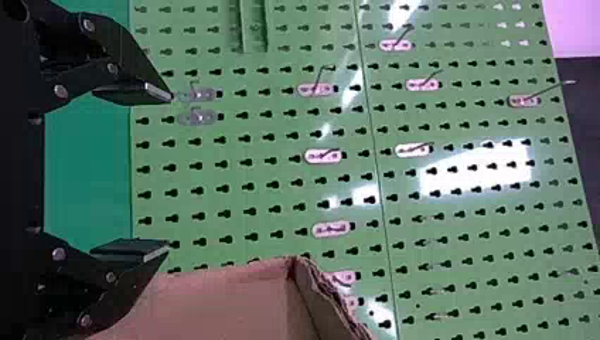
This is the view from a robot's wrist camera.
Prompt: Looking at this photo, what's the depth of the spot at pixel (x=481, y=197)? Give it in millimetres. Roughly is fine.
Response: 703 mm

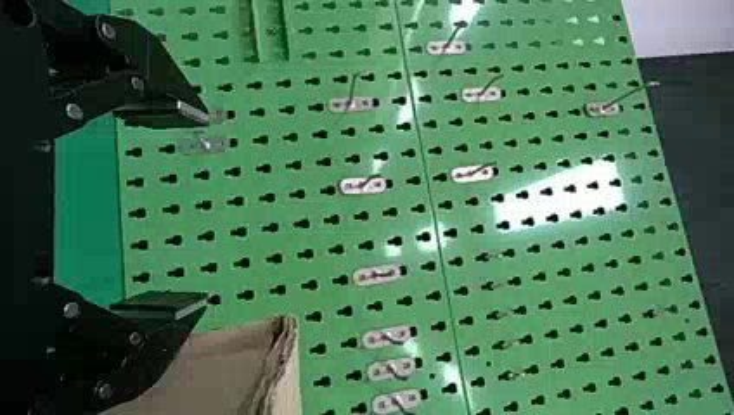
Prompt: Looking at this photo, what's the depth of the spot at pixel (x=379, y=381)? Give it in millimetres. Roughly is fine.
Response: 616 mm

